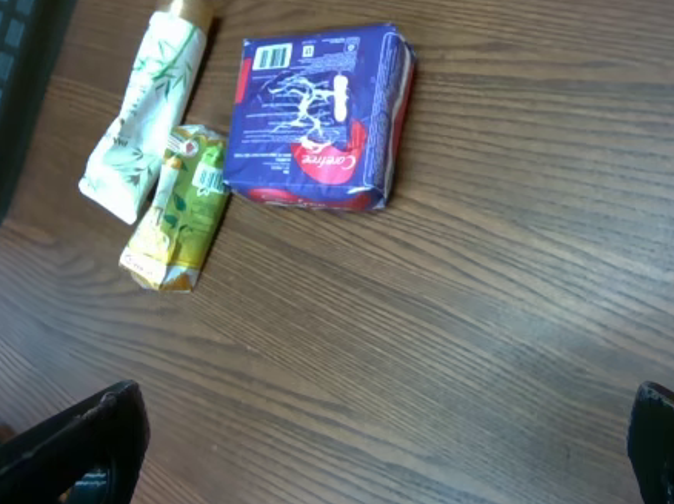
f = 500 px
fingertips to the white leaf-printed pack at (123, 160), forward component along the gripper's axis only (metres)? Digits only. 0.338
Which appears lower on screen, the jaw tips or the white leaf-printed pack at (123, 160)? the jaw tips
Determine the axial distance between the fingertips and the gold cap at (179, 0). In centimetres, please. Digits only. 40.2
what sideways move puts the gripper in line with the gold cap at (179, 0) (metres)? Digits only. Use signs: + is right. -0.182
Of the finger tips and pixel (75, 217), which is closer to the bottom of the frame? the finger tips
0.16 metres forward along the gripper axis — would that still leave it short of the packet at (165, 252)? yes
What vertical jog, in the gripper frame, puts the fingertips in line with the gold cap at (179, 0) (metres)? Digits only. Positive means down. -0.071
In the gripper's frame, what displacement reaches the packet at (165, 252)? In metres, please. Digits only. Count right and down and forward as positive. [-0.176, 0.112, 0.278]
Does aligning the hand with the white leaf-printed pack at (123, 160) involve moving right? no
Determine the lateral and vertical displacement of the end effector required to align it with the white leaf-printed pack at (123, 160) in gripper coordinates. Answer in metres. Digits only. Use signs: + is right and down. [-0.226, 0.054]
